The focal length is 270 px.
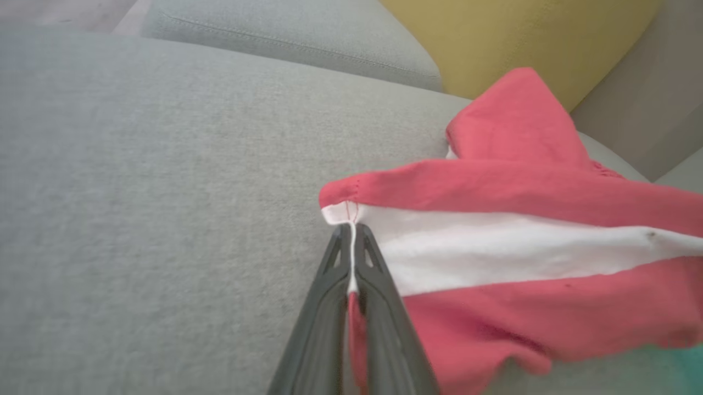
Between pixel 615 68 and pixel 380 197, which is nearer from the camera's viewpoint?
pixel 380 197

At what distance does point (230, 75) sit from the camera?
218 millimetres

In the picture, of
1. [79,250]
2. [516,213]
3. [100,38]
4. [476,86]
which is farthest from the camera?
[476,86]

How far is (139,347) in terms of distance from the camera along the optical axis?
89 mm

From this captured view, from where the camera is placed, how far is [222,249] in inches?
4.68

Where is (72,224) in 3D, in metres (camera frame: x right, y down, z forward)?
(-0.115, 0.006, 0.106)

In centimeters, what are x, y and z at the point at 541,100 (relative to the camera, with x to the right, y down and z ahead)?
(13.7, -7.8, 18.9)

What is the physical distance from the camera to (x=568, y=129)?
17.7 cm

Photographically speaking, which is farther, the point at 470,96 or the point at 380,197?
the point at 470,96

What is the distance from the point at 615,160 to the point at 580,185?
0.467 metres

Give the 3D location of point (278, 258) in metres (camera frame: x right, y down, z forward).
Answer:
(-0.034, 0.023, 0.124)

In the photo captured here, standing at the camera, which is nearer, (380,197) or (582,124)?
(380,197)

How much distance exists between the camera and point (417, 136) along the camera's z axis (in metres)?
0.235

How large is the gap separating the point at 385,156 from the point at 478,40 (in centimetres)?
51.3

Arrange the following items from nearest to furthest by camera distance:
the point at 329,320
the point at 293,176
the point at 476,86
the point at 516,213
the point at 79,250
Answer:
1. the point at 329,320
2. the point at 79,250
3. the point at 516,213
4. the point at 293,176
5. the point at 476,86

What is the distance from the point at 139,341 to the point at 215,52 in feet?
0.825

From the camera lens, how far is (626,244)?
0.124 meters

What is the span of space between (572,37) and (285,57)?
514mm

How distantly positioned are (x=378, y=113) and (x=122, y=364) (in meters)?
0.236

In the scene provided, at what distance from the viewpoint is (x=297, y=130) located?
190mm

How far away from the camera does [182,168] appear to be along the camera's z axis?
0.457 ft

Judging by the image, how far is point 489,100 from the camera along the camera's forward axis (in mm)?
196

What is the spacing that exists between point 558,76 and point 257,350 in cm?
70.3
